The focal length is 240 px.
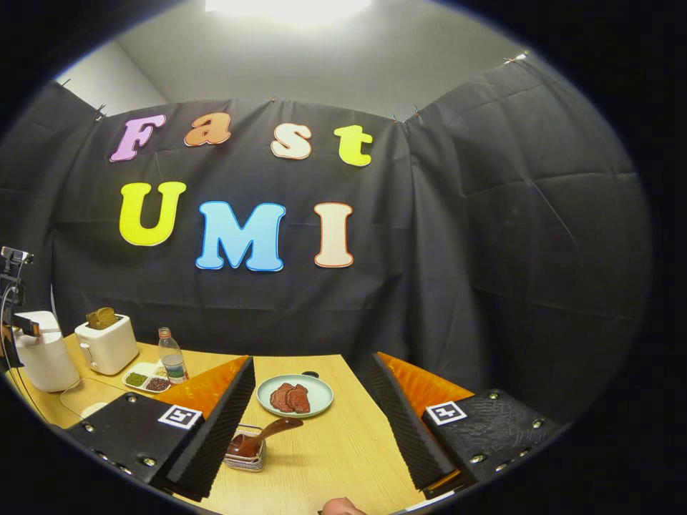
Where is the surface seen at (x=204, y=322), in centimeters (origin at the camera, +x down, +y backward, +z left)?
(29.5, -75.7, 54.2)

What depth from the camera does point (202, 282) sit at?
2.533 feet

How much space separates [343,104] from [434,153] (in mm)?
733

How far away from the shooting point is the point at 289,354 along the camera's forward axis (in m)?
0.840

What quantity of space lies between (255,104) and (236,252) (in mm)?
890

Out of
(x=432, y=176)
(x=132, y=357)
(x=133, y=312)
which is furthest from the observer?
(x=432, y=176)

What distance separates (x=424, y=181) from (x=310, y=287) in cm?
75.3

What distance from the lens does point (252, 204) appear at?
864mm

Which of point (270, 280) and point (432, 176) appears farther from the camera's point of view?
point (432, 176)

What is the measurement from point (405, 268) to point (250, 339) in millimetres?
710

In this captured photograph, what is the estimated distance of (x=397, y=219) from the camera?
1019 millimetres

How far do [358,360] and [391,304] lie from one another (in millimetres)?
309

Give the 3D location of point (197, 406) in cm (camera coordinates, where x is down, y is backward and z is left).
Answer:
(7.4, -6.4, 6.0)

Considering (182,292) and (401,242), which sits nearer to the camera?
(182,292)

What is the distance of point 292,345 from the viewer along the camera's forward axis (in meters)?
0.847

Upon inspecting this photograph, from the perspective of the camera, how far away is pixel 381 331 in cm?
91.3

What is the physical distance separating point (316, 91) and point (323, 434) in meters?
1.789

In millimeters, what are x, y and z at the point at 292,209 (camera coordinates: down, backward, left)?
(-227, -913, 206)

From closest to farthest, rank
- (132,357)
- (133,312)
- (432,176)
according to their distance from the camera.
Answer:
(132,357)
(133,312)
(432,176)

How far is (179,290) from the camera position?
0.737 m

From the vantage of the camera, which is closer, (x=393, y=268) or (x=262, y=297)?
(x=262, y=297)

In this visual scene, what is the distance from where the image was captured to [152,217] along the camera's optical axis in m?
0.695

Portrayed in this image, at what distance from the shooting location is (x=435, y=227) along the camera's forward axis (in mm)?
874
